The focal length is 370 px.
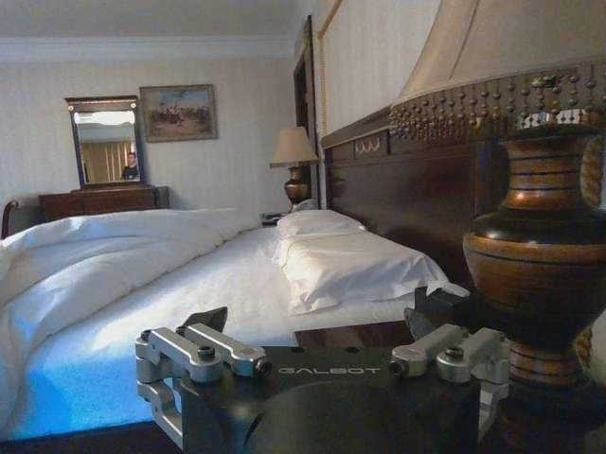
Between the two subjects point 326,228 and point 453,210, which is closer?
point 453,210

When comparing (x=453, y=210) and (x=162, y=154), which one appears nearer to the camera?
(x=453, y=210)

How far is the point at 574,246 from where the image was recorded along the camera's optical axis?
1.438 ft

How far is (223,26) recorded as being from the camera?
3.782 metres

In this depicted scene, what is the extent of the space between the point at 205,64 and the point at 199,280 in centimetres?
347.3

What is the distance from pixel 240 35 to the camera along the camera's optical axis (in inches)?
160.06

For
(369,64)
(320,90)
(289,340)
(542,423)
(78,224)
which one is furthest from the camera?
(320,90)

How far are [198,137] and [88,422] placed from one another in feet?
12.264

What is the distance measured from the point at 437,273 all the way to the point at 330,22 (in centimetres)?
209.2

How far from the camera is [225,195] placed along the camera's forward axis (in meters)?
4.358

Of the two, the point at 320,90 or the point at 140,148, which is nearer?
the point at 320,90

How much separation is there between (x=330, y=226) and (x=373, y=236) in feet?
1.530

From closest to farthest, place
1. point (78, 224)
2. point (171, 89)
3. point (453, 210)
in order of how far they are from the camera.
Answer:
point (453, 210) → point (78, 224) → point (171, 89)

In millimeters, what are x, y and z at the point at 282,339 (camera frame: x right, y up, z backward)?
(-39, -260, -885)

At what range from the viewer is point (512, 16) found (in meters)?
0.372

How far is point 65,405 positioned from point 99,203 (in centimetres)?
332.0

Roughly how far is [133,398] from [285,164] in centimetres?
239.0

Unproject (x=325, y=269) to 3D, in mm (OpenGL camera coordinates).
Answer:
(74, -109, -1048)

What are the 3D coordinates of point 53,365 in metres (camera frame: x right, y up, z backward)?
(-0.564, -0.311, -0.844)

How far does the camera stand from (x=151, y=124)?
412.7 centimetres

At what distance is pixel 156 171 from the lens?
4217mm

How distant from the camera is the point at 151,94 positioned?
408.3 cm

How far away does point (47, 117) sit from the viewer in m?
3.982
